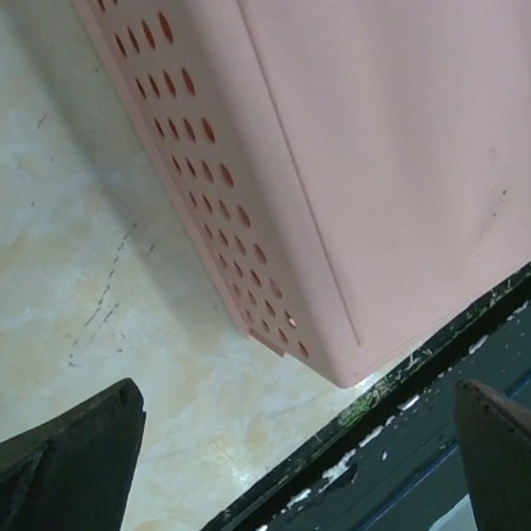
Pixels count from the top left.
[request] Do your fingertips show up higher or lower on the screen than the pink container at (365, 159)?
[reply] lower
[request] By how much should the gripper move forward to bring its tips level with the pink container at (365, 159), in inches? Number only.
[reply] 2.6
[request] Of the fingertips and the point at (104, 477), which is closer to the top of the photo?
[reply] the fingertips
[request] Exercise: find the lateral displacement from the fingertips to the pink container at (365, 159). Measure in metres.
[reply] 0.020 to the right
